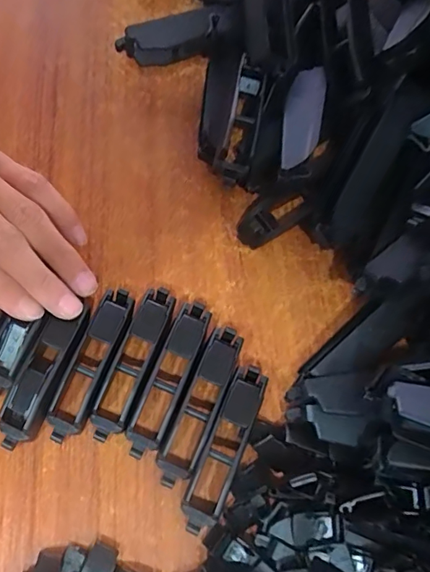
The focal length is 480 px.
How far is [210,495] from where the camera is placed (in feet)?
0.72

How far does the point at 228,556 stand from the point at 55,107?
0.25m

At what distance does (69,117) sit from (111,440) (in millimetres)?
183

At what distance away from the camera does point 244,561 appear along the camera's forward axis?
0.674 feet

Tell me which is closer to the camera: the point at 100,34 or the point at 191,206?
the point at 191,206

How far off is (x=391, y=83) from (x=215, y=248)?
0.11 meters

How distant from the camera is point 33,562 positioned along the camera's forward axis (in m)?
0.20

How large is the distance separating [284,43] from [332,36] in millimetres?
28

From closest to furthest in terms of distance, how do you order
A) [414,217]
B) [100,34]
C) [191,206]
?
[414,217], [191,206], [100,34]

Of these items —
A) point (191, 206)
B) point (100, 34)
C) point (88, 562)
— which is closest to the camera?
point (88, 562)

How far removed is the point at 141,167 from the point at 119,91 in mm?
52

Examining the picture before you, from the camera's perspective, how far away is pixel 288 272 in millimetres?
262

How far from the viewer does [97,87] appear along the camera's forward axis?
281 millimetres

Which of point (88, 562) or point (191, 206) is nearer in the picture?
point (88, 562)

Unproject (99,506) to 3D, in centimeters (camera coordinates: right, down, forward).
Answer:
(-5.3, 10.1, 21.0)

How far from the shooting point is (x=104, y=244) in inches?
9.91

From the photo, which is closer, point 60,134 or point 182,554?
point 182,554

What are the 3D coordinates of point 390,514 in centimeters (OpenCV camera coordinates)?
(6.8, 9.3, 20.7)

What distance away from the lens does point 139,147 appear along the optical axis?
0.893 ft

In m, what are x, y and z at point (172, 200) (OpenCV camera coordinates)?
(-0.026, -0.046, 0.265)

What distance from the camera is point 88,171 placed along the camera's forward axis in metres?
0.27

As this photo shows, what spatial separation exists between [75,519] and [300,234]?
0.592ft

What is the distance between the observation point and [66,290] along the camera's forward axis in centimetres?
21.7
